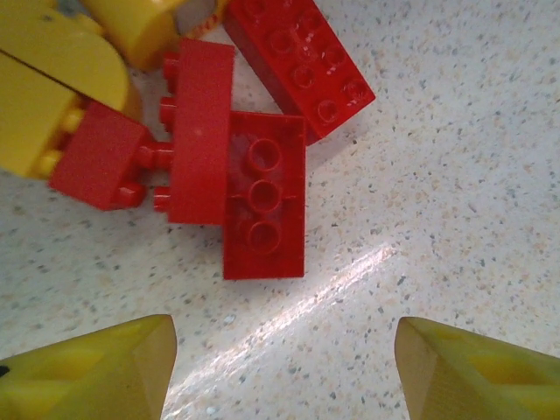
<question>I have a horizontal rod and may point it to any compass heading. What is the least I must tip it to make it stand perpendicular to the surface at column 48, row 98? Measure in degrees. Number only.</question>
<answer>88</answer>
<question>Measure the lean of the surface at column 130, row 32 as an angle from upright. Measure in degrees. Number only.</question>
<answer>47</answer>
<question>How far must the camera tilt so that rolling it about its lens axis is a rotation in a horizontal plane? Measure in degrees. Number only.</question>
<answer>12</answer>
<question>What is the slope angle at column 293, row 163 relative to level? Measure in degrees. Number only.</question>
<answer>27</answer>
